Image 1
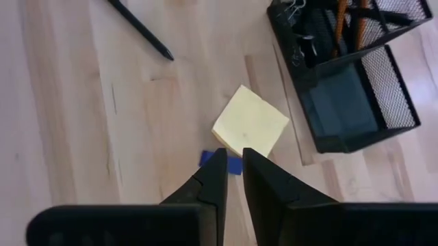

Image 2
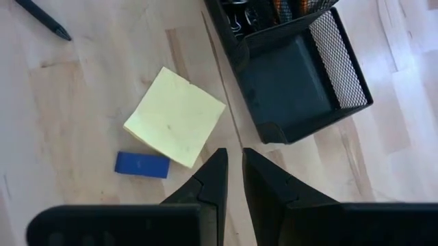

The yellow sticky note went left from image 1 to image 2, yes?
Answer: yes
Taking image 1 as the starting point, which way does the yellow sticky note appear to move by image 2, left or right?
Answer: left
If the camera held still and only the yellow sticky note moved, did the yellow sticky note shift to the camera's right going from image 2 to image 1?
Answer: yes
